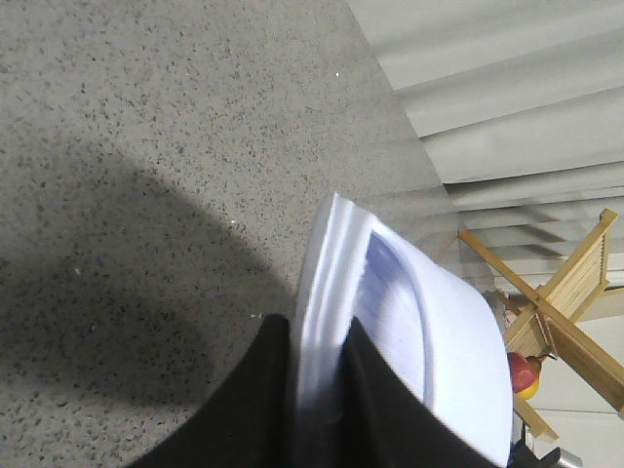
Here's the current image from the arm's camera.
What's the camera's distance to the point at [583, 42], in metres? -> Approximately 0.60 metres.
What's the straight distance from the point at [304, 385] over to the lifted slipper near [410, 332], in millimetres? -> Approximately 66 millimetres.
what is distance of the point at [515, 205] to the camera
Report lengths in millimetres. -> Approximately 1002 millimetres.
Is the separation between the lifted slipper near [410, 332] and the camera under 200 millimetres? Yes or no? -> Yes.
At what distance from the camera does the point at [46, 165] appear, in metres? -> Approximately 0.19 metres.
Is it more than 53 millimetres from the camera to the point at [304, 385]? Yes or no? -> Yes.
